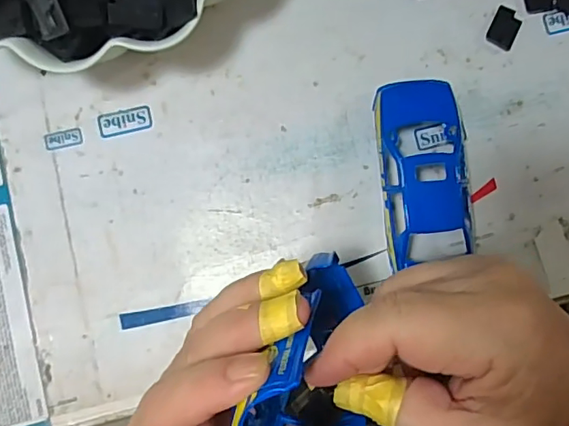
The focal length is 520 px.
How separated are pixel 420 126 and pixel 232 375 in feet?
0.70

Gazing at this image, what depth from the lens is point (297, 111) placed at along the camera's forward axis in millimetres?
338

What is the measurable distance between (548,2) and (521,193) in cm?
13.0

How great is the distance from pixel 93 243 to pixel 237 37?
0.524 ft

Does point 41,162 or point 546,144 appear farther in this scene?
point 41,162

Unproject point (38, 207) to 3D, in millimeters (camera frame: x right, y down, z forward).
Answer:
(-151, -4, 350)

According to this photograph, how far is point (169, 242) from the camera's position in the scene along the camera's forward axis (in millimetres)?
340

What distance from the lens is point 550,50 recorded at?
1.060 feet

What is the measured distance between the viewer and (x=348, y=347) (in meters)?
0.17

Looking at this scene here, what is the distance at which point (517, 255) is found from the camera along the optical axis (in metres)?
0.31

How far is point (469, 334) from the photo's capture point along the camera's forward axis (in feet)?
0.52

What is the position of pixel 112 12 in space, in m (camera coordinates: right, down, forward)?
(-0.090, -0.107, 0.290)

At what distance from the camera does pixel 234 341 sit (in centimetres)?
19.2

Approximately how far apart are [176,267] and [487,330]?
224mm

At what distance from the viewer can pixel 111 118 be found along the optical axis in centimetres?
35.0

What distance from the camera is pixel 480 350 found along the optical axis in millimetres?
156

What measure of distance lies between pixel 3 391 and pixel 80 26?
219 millimetres

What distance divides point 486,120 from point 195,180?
0.625 ft

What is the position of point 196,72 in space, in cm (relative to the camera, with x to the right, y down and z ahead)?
(-5.5, -9.1, 34.6)
